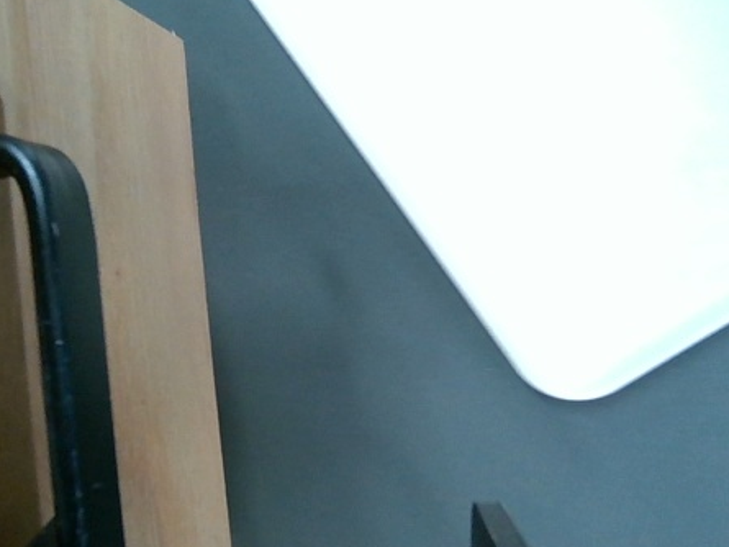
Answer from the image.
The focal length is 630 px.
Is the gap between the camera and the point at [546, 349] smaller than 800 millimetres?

Yes

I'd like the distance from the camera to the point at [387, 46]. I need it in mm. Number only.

373

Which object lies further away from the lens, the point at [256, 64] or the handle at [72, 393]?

point at [256, 64]

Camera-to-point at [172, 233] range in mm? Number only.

211

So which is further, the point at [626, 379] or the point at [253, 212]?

point at [253, 212]

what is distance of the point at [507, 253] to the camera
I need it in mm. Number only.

351

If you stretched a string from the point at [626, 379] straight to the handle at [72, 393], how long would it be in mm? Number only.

291

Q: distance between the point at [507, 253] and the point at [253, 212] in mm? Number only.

162

